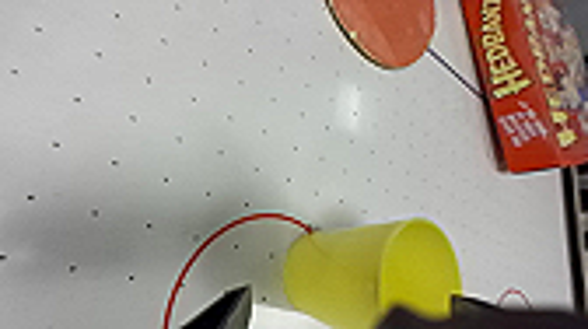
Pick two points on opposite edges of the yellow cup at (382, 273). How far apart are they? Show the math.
Physical span ~ 10.1 cm
Edge pixels: (284, 288), (457, 263)
Span in the image = sqrt((457 - 284)**2 + (288 - 263)**2) = 175 px
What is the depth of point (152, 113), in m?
0.17
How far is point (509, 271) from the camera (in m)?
0.38
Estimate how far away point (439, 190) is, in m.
0.32
